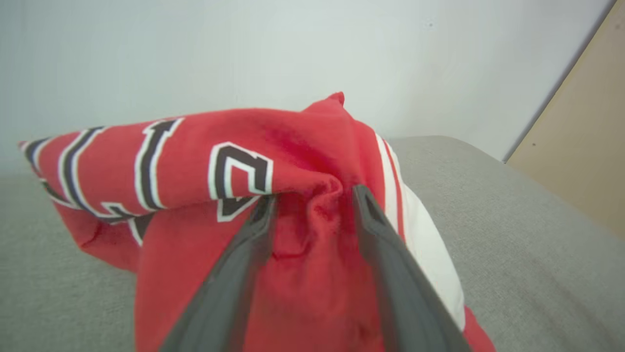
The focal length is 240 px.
does the surface at column 447, row 179 exceed 10 inches in distance from the camera
A. Yes B. No
A. Yes
Verify: the surface at column 575, row 199 has smaller depth from the camera than the surface at column 52, row 241.
A. No B. Yes
A. No
Need the farther of the surface at column 519, row 307 and the surface at column 380, row 94 from the camera.
A. the surface at column 519, row 307 B. the surface at column 380, row 94
B. the surface at column 380, row 94
How far back is the surface at column 437, row 46 relative to the surface at column 486, row 274, as seen by the camera?
A. 12.4 inches B. 6.2 inches
A. 12.4 inches
